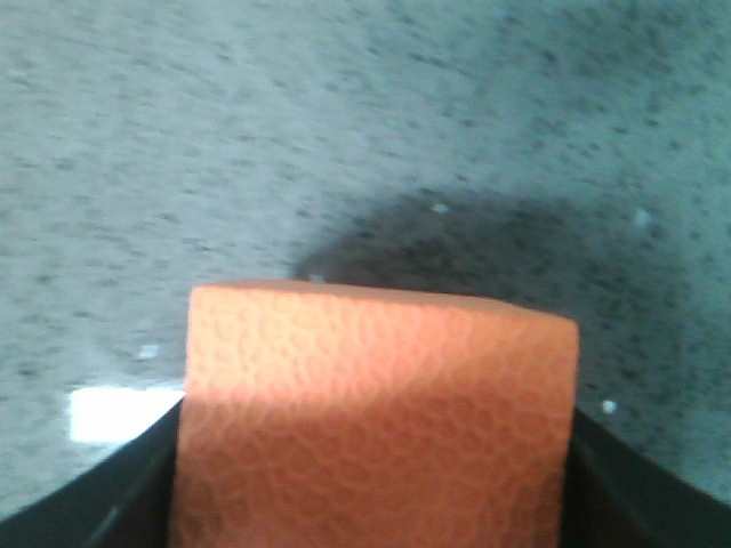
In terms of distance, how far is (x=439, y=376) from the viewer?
0.270 feet

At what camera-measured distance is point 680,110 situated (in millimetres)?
150

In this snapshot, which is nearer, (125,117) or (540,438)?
(540,438)

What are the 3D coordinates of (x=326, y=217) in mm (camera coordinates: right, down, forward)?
(-10, -12, 156)

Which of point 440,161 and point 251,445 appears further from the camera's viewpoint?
point 440,161

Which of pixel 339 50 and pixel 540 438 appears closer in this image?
pixel 540 438

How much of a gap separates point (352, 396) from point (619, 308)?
3.92 inches

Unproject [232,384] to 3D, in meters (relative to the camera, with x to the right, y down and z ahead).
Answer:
(-0.019, 0.018, 0.083)

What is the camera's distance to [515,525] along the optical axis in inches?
2.56

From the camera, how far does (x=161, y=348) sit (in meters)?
0.160

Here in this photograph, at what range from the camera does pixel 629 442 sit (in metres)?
0.152

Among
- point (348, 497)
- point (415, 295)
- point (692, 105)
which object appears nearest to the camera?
point (348, 497)

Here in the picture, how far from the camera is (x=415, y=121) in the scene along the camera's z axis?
0.154m

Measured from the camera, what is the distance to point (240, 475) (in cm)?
8.0

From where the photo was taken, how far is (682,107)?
0.150 m

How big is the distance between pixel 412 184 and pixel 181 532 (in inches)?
4.31

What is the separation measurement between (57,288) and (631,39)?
172mm

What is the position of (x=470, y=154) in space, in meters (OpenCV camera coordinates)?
(0.029, -0.029, 0.154)

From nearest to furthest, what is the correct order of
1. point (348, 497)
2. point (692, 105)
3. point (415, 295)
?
point (348, 497), point (415, 295), point (692, 105)

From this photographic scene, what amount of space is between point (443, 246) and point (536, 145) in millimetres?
37

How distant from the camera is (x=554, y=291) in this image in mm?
153

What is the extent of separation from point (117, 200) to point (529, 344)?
0.410 ft

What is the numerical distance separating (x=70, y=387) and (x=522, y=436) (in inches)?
5.25
